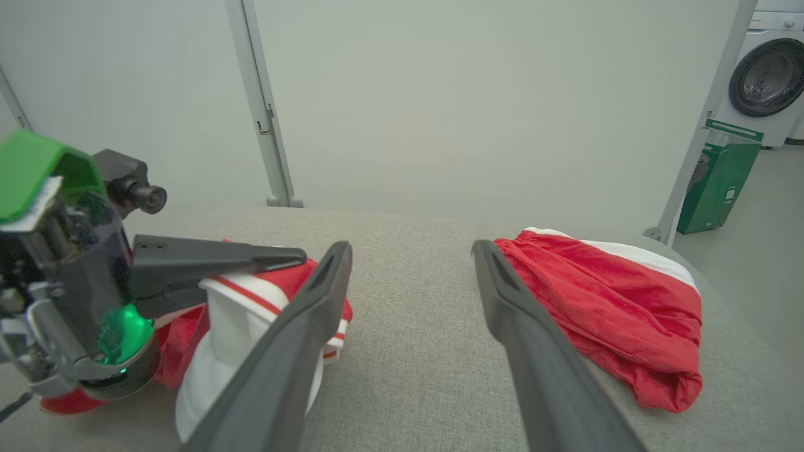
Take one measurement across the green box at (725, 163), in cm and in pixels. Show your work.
Real size ~ 38.6 cm
Edge pixels: (706, 230), (736, 126)
Size in the image = sqrt((736 - 706)**2 + (230 - 126)**2) = 108 px
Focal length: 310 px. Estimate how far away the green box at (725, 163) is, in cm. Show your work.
Depth = focal length * real size / size in the image = 310 * 38.6 / 108 = 110.8 cm
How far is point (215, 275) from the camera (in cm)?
15.0
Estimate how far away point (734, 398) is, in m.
0.220
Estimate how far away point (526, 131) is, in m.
0.635
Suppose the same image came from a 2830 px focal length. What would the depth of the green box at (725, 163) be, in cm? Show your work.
Depth = focal length * real size / size in the image = 2830 * 38.6 / 108 = 1011.5 cm
